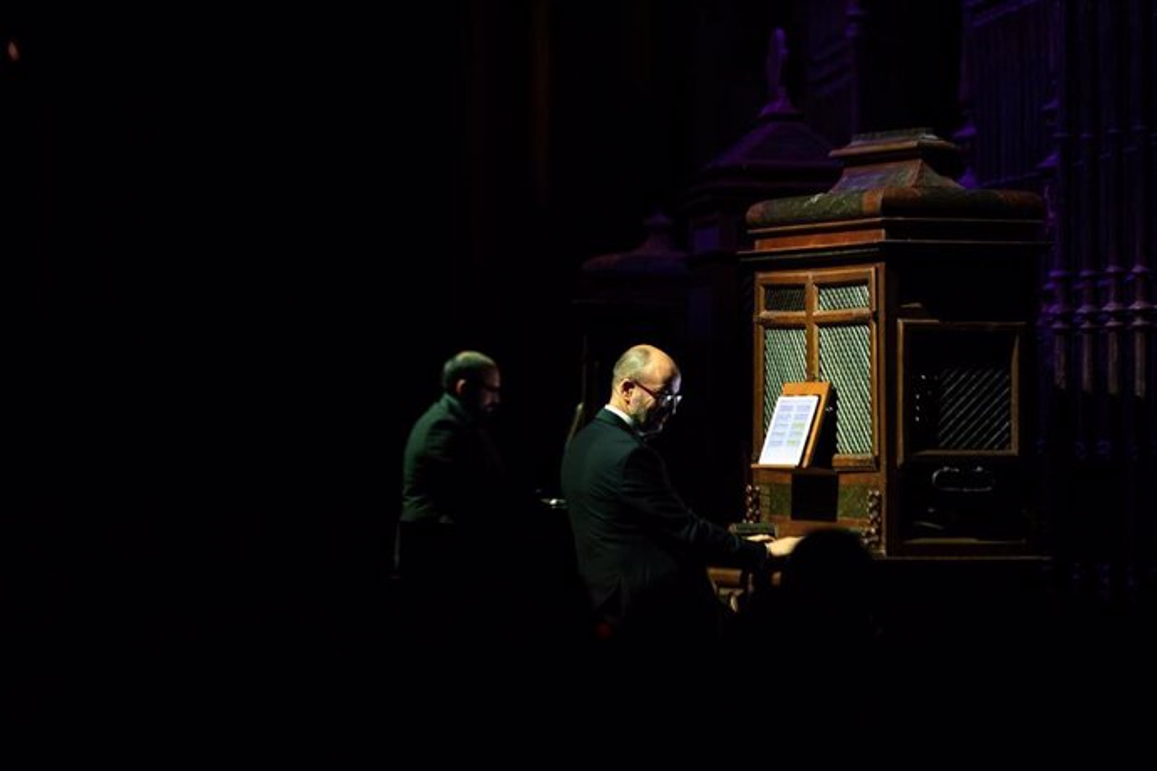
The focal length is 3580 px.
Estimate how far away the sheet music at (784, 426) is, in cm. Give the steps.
Opposite edges: (801, 395), (779, 467)
Physical size ≈ 27.5 cm
Apparent size = sqrt((801 - 779)^2 + (467 - 395)^2) = 75 px
Depth = focal length * physical size / apparent size = 3580 * 27.5 / 75 = 1312.7 cm
